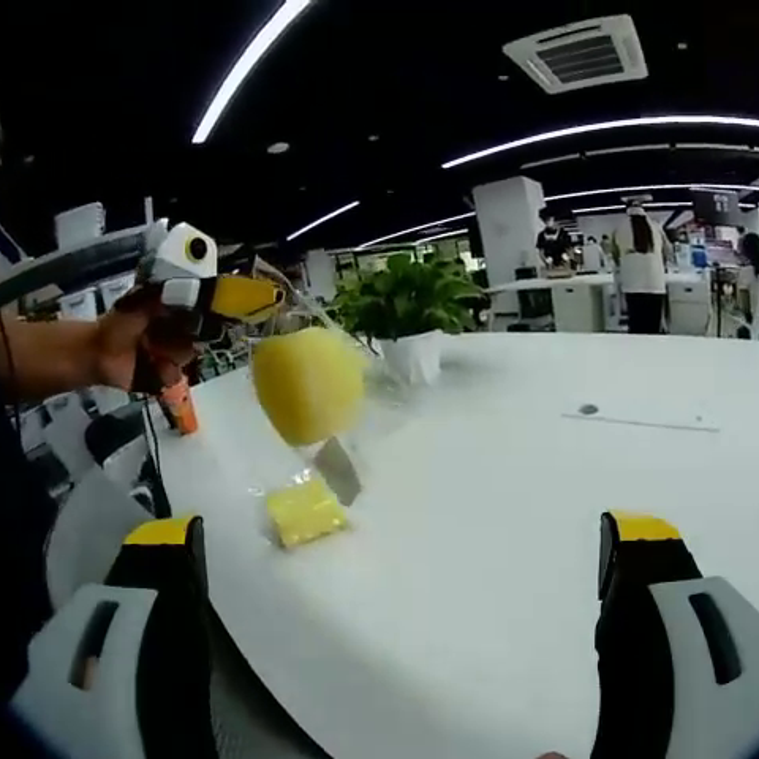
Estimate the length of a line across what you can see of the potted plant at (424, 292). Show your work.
Actual span ≈ 26.9 cm
Edge pixels: (380, 342), (452, 262)
Apparent span = sqrt((452 - 380)^2 + (342 - 262)^2) = 108 px
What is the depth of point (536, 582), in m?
0.244
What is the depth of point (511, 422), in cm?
55.3
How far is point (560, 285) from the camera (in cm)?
285.4
